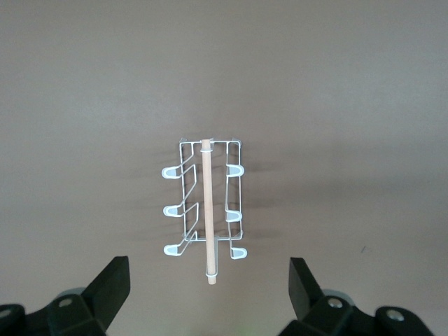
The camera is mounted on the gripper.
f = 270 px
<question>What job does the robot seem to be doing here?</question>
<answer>Unclear, perhaps approaching a rack</answer>
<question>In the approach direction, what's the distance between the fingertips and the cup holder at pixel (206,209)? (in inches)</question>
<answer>Projected onto the approach axis, the distance from the fingertips to the cup holder at pixel (206,209) comes to 11.1 in.</answer>
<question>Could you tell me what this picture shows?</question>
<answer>A white wire rack with a light wooden rod down its middle sits on a plain greyish surface, with two black gripper fingers at the bottom corners of the view.</answer>
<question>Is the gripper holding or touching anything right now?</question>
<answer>No, nothing</answer>
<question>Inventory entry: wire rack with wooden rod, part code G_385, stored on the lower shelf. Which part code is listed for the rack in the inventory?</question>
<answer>G_385</answer>
